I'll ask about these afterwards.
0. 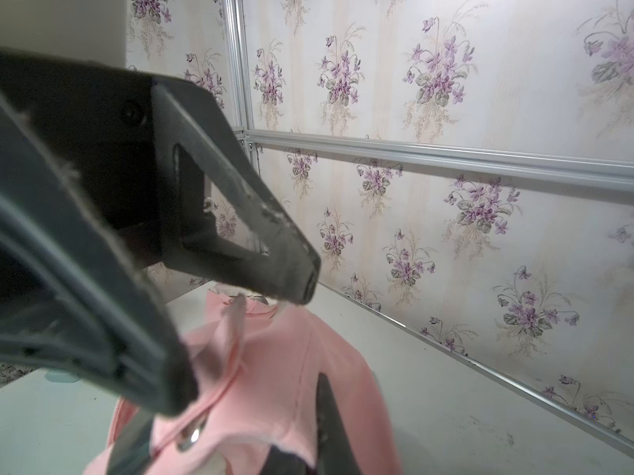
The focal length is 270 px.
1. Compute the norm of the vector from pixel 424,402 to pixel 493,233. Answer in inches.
12.5
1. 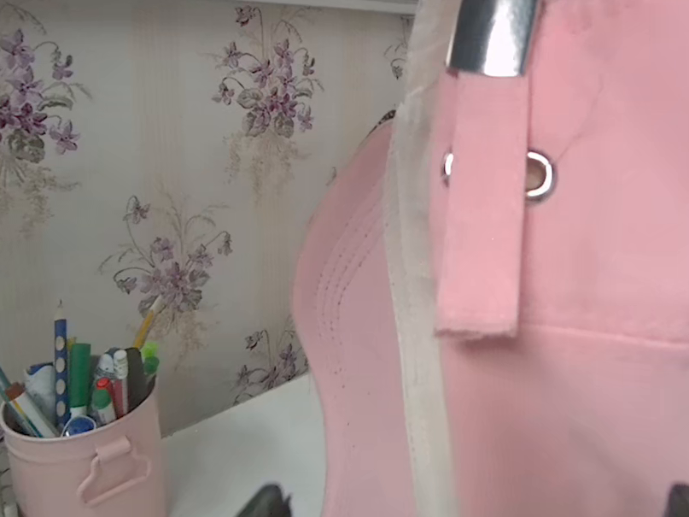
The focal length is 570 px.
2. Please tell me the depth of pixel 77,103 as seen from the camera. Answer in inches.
21.2
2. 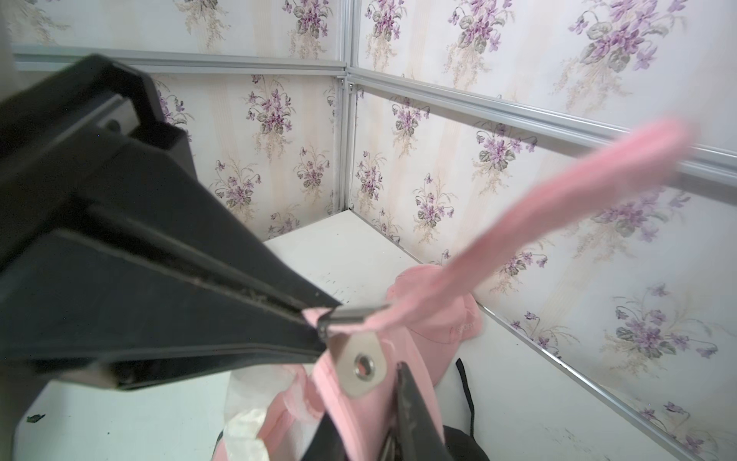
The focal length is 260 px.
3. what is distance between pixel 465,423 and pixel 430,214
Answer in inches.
16.5
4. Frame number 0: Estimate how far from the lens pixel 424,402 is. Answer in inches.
19.5
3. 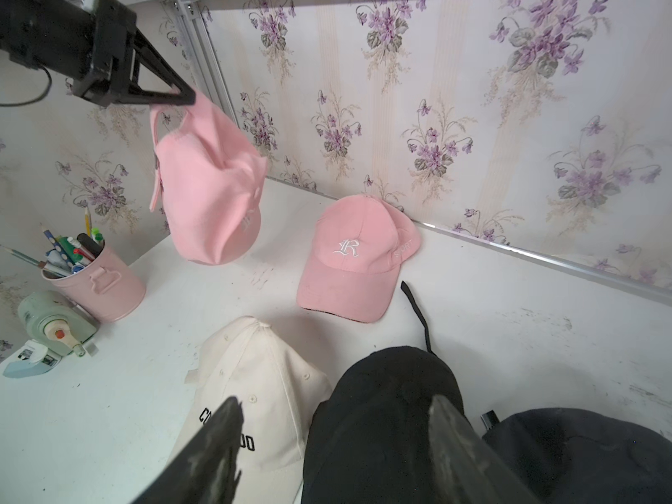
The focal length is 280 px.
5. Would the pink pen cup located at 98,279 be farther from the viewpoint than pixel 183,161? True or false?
true
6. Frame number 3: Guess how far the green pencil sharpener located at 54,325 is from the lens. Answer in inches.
16.3
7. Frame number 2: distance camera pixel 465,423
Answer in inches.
15.9
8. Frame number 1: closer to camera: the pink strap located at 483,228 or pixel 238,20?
pink strap located at 483,228
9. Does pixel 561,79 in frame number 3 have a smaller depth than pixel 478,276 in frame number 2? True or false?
false
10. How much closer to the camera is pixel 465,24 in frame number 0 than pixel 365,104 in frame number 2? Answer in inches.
11.1
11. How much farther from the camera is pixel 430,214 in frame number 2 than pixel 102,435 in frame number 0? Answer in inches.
9.6
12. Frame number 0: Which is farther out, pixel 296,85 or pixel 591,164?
pixel 296,85
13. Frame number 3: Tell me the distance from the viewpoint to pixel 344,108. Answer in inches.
22.3
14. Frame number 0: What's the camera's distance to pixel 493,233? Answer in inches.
20.1
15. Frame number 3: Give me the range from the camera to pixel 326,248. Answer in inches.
19.4
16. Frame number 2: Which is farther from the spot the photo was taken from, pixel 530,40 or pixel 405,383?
pixel 530,40
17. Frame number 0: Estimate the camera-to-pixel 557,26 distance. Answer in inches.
14.9
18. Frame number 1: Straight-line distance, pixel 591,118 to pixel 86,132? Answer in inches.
20.2
